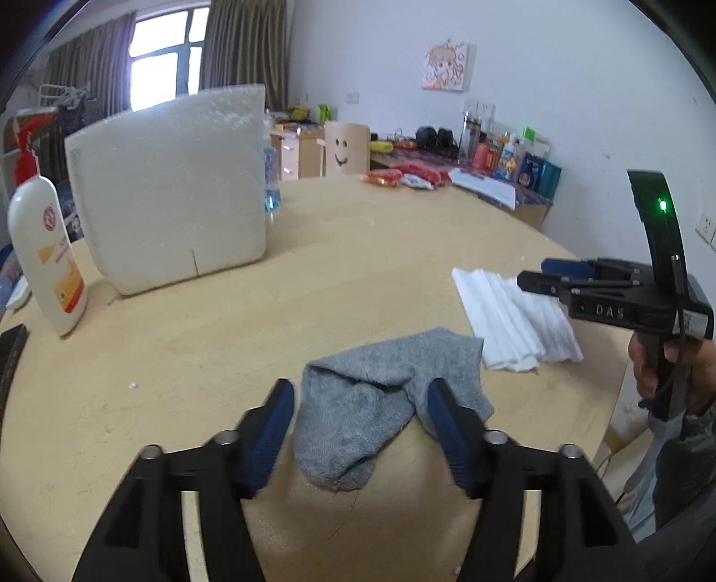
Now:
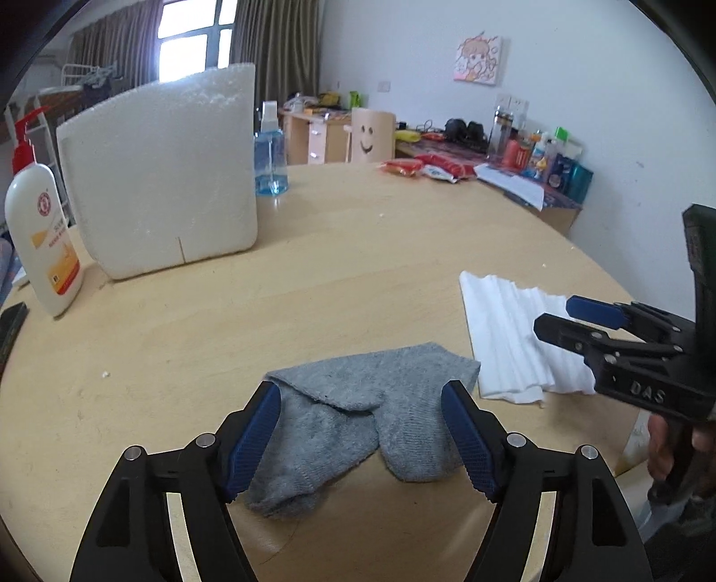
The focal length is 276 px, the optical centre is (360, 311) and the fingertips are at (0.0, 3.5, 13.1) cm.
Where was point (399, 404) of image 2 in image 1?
[426, 375]
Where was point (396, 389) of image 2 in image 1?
[420, 364]
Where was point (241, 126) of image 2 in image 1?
[254, 144]
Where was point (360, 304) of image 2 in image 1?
[372, 301]
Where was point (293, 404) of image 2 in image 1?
[336, 387]
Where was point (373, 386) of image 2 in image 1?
[402, 363]
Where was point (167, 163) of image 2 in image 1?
[182, 178]
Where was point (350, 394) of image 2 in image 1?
[384, 371]
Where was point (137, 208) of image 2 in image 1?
[151, 222]
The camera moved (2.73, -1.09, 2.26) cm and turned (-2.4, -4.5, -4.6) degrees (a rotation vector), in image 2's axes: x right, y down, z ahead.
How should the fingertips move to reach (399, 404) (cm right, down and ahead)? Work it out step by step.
Match in image 1: (426, 375)
Lens distortion: small
Without the rotation = (426, 375) rotated by (2.4, 4.5, 4.6) degrees = (444, 370)
Disparity in x = 444 − 399 = 45 px
Pixels from centre = 444 − 360 = 84 px
Depth = (focal length × move right − pixels from centre × move ahead) / disparity = (276 × 2.73 − 84 × 2.26) / 45 = (753.48 − 189.84) / 45 = 563.64 / 45 = 12.5 cm
Right of the camera ≈ 1.9 cm
Down from the camera ≈ 4.4 cm
Offset = (right, down, depth) − fingertips = (1.9, 4.4, 12.5) − (0.0, 3.5, 13.1) = (1.9, 0.9, -0.6) cm
If I closed now, would that point be between the fingertips? yes
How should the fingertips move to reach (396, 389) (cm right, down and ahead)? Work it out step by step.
Match in image 1: (420, 364)
Lens distortion: small
Without the rotation = (420, 364) rotated by (2.4, 4.5, 4.6) degrees = (438, 359)
Disparity in x = 438 − 396 = 42 px
Pixels from centre = 438 − 360 = 78 px
Depth = (focal length × move right − pixels from centre × move ahead) / disparity = (276 × 2.73 − 78 × 2.26) / 42 = (753.48 − 176.28) / 42 = 577.2 / 42 = 13.7 cm
Right of the camera = (x − centre x) × depth / focal length = (396 − 360) × 13.7 / 276 = 1.8 cm
Down from the camera = (y − centre y) × depth / focal length = (389 − 311) × 13.7 / 276 = 3.9 cm
Offset = (right, down, depth) − fingertips = (1.8, 3.9, 13.7) − (0.0, 3.5, 13.1) = (1.8, 0.4, 0.6) cm
If I closed now, would that point be between the fingertips? yes
